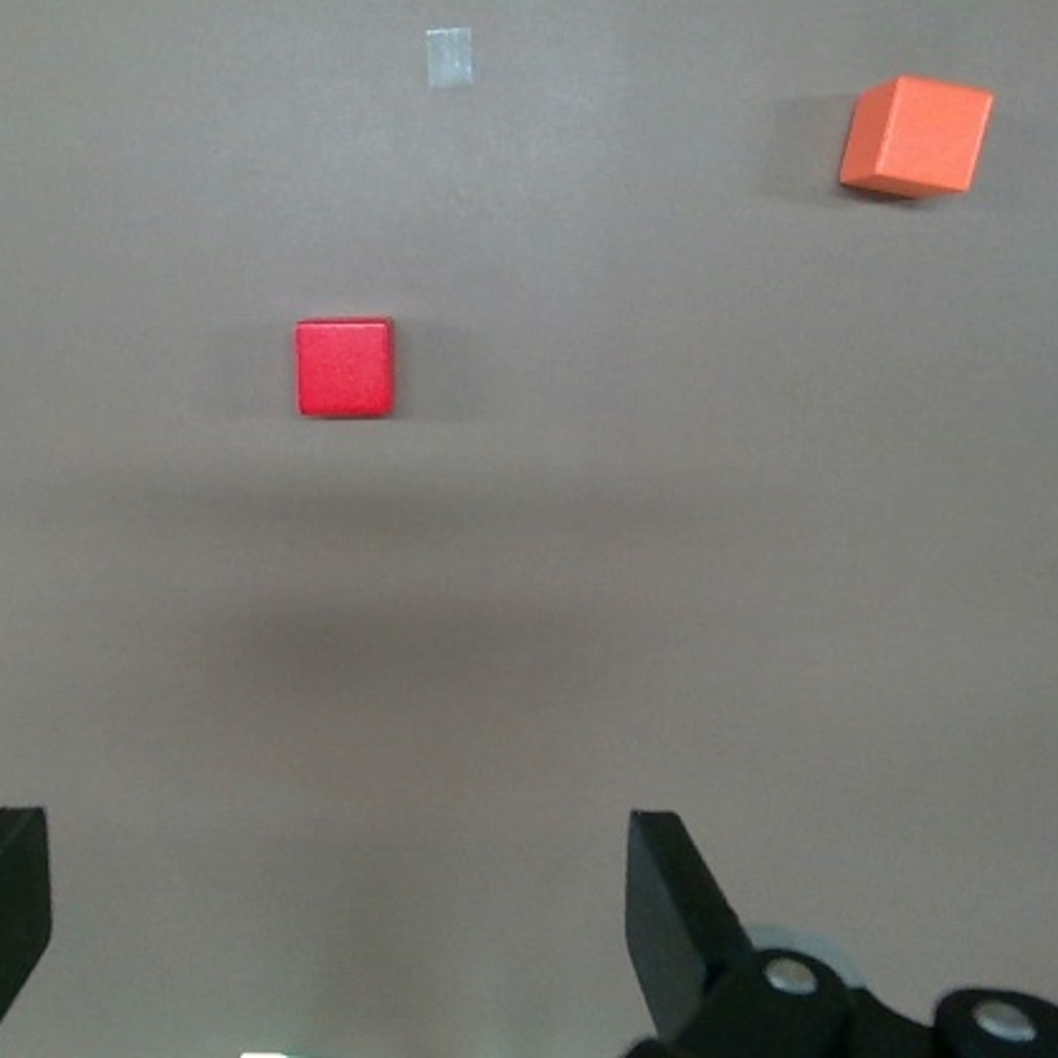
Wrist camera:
To fit around the block seen at [914, 140], the fingers should spread sixty-four millimetres.
